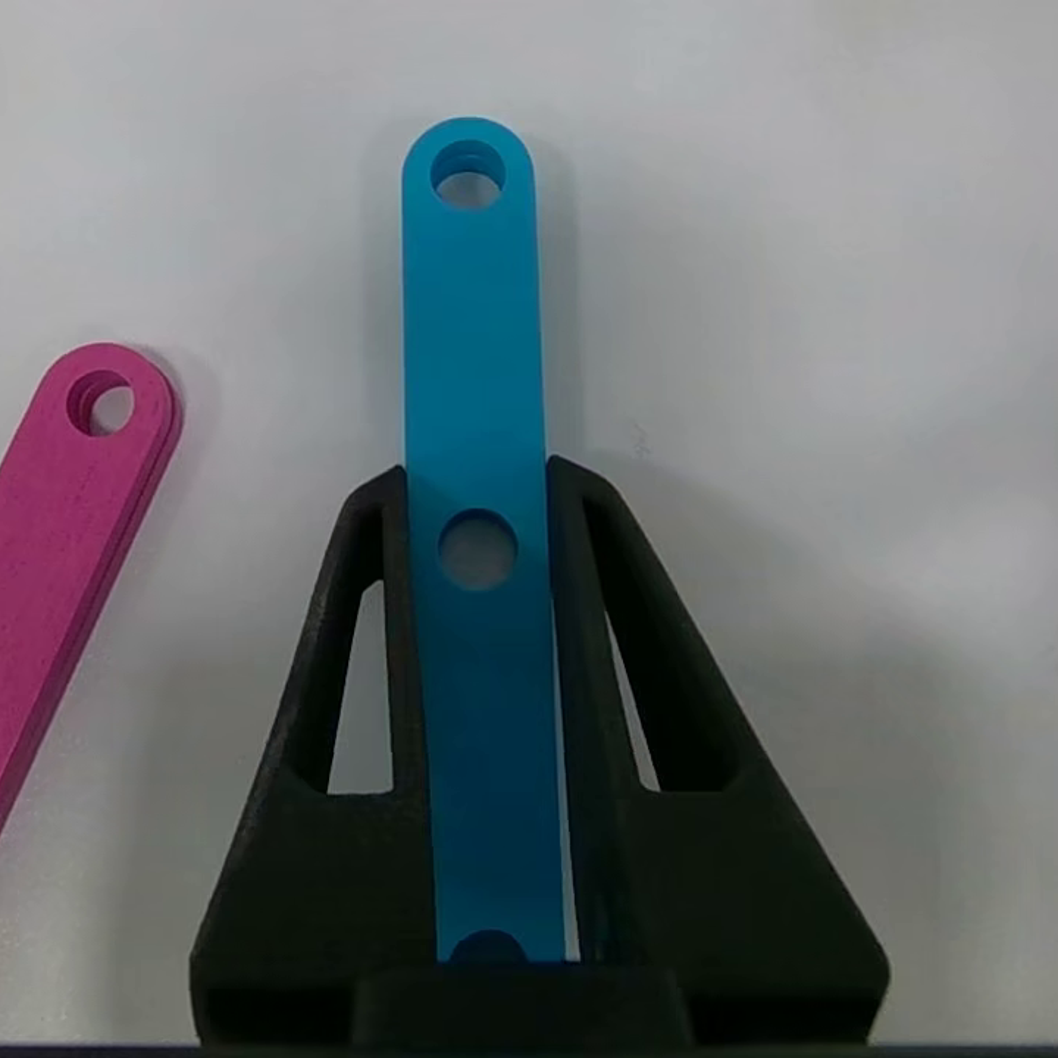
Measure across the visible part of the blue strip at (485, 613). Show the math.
True size ≈ 10.4 cm
Opposite edges: (459, 119), (502, 929)
Apparent size = √((502 - 459)² + (929 - 119)²) = 811 px
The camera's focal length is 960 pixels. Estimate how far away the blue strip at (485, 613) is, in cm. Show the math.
Depth = focal length · true size / apparent size = 960 · 10.4 / 811 = 12.3 cm
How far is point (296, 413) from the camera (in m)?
0.130
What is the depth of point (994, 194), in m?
0.131
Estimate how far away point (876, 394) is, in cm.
12.7
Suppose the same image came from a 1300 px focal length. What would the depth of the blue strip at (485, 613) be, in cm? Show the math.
Depth = focal length · true size / apparent size = 1300 · 10.4 / 811 = 16.7 cm
